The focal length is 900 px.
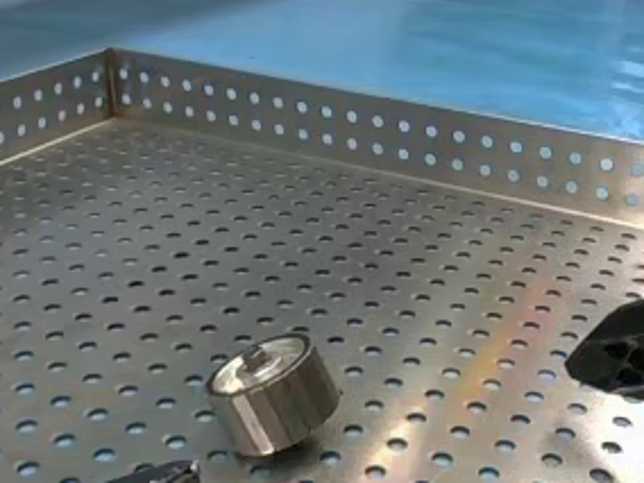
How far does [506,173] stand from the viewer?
43.4 centimetres

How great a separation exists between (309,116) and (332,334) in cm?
18.5

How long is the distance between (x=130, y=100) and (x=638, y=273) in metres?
0.299

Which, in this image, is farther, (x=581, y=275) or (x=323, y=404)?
(x=581, y=275)

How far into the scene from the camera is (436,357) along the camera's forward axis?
0.305m

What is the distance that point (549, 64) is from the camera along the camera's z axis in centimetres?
66.3

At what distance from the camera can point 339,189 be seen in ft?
1.442

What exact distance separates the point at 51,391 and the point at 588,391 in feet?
0.565

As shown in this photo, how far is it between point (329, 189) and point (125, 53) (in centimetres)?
15.5

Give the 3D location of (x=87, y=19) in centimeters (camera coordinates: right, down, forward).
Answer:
(-17.8, -16.8, 73.4)

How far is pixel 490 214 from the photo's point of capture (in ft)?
1.377

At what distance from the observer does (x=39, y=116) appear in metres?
0.481

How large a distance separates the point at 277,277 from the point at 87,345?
3.13 inches

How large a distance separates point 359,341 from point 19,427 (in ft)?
0.372

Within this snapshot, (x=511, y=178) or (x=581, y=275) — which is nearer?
(x=581, y=275)

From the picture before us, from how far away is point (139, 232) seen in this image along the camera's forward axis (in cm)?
39.2

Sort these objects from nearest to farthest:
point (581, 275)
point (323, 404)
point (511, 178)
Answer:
point (323, 404) < point (581, 275) < point (511, 178)

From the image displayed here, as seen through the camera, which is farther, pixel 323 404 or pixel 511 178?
pixel 511 178

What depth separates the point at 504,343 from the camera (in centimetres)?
31.3

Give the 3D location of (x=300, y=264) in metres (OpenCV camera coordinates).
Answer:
(-0.008, 0.010, 0.367)

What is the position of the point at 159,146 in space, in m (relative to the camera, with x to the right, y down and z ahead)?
(-0.084, -0.048, 0.489)

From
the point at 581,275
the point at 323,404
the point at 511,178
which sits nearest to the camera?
the point at 323,404

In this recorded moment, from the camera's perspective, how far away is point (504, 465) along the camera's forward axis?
252 millimetres
